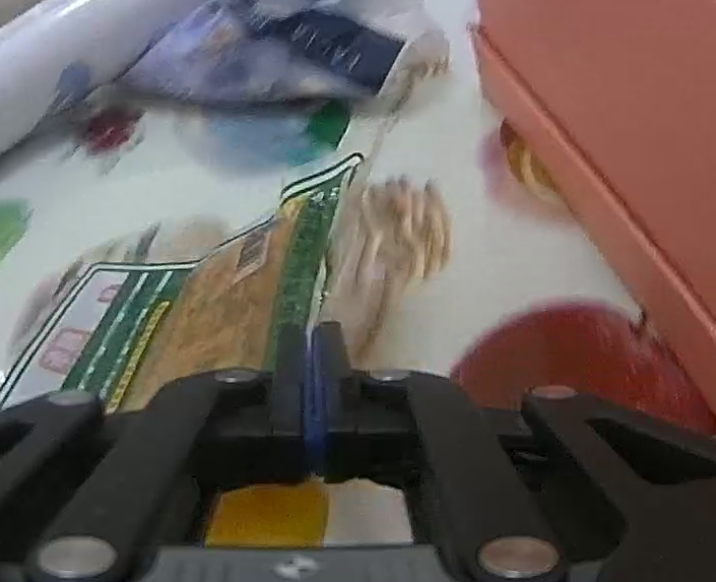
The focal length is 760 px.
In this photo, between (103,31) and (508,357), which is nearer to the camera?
(508,357)

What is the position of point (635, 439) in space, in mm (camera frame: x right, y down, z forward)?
(33, 18, 84)

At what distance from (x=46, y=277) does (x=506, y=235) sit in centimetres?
19.8

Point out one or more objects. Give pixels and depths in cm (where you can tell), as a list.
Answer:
- flat green-and-orange packet (185, 324)
- orange box (694, 60): 14.4 cm

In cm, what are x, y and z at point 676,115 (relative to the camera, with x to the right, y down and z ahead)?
(7.7, -3.9, 16.6)

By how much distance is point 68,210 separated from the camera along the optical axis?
0.349 metres

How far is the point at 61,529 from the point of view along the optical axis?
0.208 feet

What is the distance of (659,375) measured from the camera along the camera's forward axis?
22.5 cm

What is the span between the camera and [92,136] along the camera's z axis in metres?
0.396

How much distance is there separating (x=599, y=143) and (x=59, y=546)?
211mm

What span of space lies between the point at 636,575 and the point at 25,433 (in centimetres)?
6.7

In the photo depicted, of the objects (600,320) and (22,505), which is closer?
(22,505)

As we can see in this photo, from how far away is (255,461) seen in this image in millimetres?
95

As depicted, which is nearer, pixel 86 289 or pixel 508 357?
pixel 508 357

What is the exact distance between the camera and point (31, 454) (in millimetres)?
76

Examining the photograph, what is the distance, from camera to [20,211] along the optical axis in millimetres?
356

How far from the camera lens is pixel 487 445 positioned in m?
0.083

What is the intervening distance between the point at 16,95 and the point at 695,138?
0.342m
